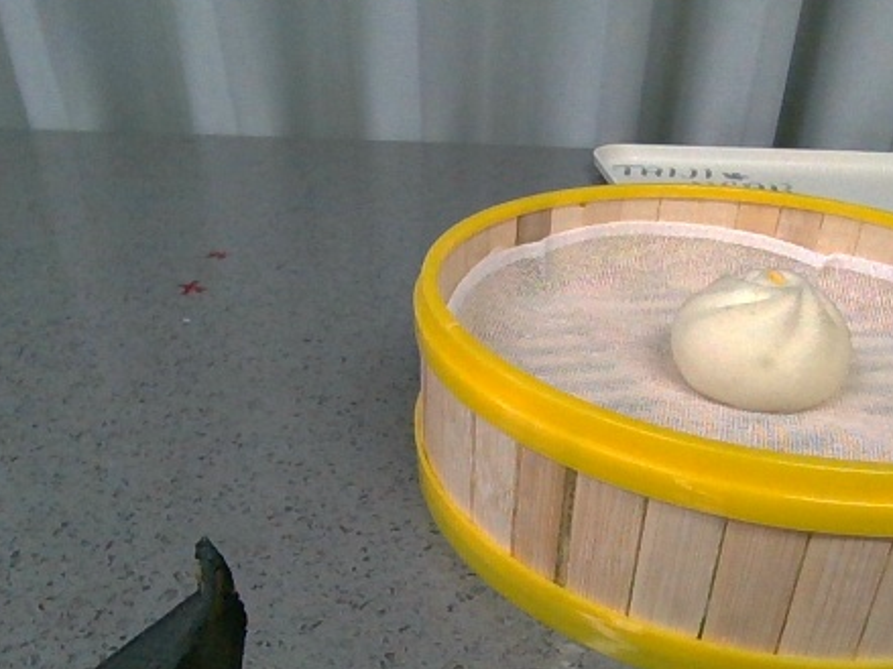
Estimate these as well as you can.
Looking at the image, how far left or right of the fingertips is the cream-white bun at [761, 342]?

7.2 centimetres to the right

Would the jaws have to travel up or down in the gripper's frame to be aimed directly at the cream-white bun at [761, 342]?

Down

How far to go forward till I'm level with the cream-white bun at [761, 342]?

Around 15.4 centimetres

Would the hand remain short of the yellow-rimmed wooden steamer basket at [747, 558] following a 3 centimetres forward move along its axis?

Yes

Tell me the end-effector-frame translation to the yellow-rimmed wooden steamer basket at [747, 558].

4.5 centimetres to the right, 4.2 centimetres down, 6.3 centimetres forward

